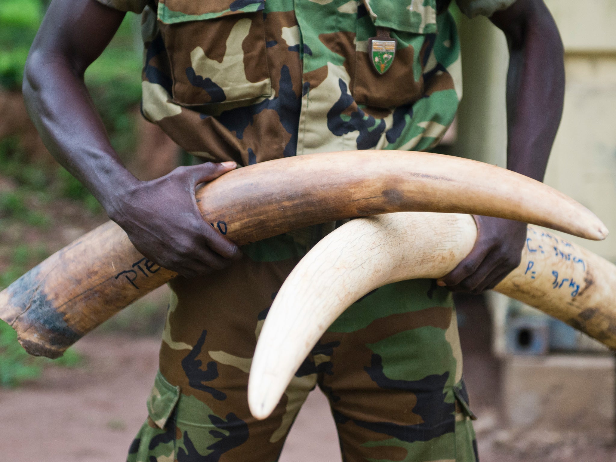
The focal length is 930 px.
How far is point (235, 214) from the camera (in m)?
1.150
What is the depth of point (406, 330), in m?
1.282
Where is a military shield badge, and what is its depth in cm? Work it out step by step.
Location: (382, 50)
Edge pixels: (381, 73), (382, 28)
Size in pixels = √((382 - 381)² + (73 - 28)²) = 45 px
Real size ≈ 6.0 cm
Depth = focal length × real size / size in pixels = 930 × 6.0 / 45 = 124.0 cm
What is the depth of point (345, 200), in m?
1.131
